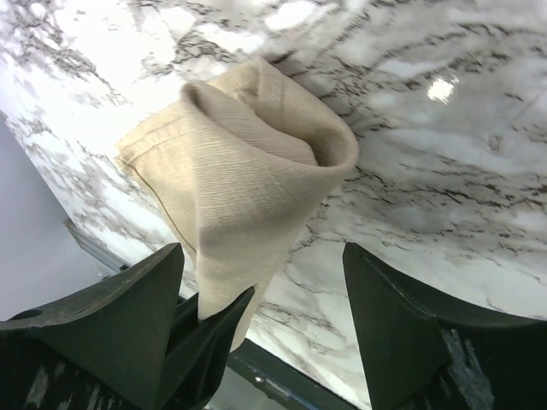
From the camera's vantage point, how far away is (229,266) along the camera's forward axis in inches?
6.76

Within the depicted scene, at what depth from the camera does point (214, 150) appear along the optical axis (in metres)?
0.125

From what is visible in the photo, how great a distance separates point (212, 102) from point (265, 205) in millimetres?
45

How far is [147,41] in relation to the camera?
0.610ft

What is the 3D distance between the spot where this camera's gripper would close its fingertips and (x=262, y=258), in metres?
0.028

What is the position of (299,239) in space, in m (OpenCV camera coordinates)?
(0.015, 0.020, 0.207)

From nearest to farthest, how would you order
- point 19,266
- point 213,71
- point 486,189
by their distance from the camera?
1. point 486,189
2. point 213,71
3. point 19,266

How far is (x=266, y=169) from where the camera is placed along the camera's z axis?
4.76 inches

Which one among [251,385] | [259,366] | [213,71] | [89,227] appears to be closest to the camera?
[213,71]

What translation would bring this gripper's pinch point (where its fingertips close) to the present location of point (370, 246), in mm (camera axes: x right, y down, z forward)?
(55, 1, 23)

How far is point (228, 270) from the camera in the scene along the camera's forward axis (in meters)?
0.175

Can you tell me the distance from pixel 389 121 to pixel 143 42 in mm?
147

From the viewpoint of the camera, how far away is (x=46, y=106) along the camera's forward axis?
34.0 centimetres

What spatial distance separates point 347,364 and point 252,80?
22.7 centimetres

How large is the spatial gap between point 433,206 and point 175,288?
0.365 ft

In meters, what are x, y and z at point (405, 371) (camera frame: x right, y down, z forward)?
(0.031, 0.040, 0.081)

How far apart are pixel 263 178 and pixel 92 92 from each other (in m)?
0.212

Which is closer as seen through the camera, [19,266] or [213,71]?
[213,71]

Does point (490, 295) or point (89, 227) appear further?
point (89, 227)

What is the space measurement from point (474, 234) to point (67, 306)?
141mm

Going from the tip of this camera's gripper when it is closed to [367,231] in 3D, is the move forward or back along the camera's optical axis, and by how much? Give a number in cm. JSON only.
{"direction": "forward", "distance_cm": 1.8}

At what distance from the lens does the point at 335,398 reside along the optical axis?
323 millimetres

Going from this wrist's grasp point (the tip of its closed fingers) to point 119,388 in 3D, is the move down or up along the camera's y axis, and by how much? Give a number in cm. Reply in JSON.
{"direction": "down", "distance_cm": 2.9}

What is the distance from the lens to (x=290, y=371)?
0.356 meters

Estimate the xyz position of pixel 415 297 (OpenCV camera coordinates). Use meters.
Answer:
(0.036, 0.023, 0.085)

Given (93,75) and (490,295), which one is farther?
(93,75)

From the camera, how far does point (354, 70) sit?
12.4cm
